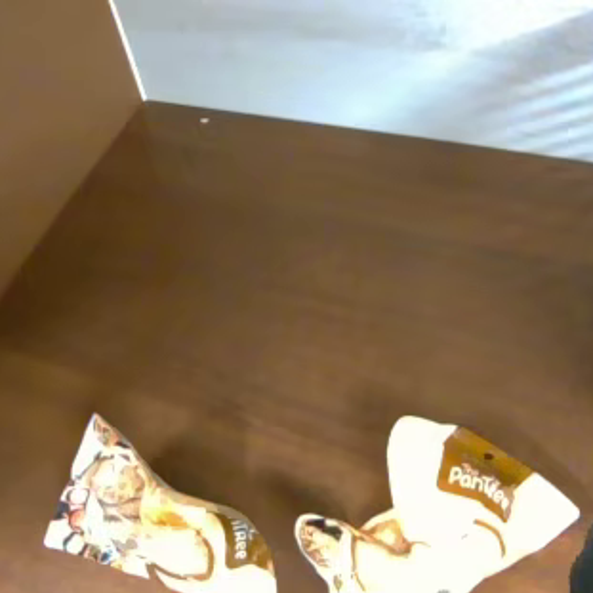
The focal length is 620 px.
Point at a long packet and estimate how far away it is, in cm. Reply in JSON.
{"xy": [176, 540], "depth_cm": 48.4}
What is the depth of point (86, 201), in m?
0.79
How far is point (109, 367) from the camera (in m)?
0.64
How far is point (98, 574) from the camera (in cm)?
52.6
